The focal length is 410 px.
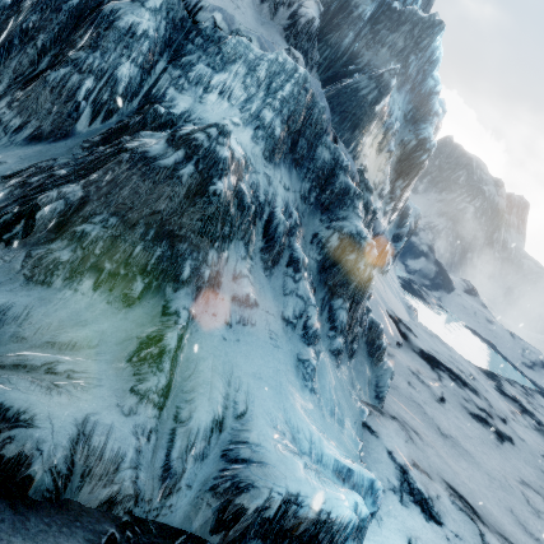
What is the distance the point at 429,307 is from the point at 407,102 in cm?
2019

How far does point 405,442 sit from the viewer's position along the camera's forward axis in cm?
881

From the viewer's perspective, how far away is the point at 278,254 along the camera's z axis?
7.69 metres

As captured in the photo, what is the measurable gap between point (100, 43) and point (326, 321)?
253 inches

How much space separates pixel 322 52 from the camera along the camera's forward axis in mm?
21806

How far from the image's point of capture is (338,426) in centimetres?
732

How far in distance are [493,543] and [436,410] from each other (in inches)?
200

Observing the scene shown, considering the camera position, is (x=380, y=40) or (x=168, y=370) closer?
(x=168, y=370)

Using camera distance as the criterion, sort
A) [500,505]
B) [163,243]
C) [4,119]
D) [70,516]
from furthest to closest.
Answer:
[500,505] > [4,119] > [163,243] > [70,516]

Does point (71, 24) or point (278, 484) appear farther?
point (71, 24)

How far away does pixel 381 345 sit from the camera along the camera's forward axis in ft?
33.9

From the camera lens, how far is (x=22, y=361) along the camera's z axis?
4.45 metres

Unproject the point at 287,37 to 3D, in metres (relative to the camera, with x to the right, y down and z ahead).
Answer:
(0.82, -10.88, 19.11)

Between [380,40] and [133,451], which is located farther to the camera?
[380,40]

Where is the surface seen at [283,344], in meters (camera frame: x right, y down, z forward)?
(0.23, 1.26, 7.00)

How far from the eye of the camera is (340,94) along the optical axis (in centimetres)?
2031

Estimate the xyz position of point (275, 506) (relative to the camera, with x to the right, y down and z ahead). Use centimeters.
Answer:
(7, 265, 457)

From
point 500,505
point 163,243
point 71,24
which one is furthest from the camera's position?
point 500,505

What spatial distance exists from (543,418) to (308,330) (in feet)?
65.8

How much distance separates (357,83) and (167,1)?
48.4ft

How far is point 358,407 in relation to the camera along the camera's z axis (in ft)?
28.2

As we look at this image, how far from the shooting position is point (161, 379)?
4674mm

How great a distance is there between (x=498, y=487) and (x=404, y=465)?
185 inches
